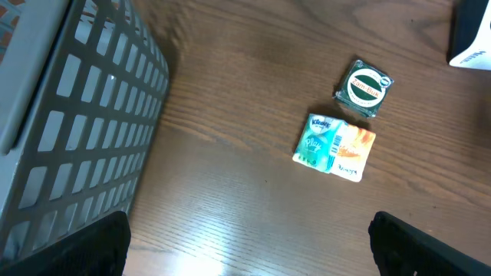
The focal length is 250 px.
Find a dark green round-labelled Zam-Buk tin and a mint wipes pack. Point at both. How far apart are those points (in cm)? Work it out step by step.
Dark green round-labelled Zam-Buk tin: at (367, 83), depth ~ 36.0 cm
Mint wipes pack: at (319, 142), depth ~ 34.1 cm
Difference in the image plane ~ 11.4 cm
Depth difference = 36.0 - 34.1 = 1.9 cm
Total distance = sqrt(difference in the image plane**2 + depth difference**2) = sqrt(11.4**2 + 1.9**2) = 11.6 cm
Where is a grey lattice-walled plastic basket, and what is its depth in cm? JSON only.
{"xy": [84, 73], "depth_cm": 17.0}
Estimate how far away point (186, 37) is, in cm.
39.1
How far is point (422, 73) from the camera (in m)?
0.382
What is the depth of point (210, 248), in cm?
37.7
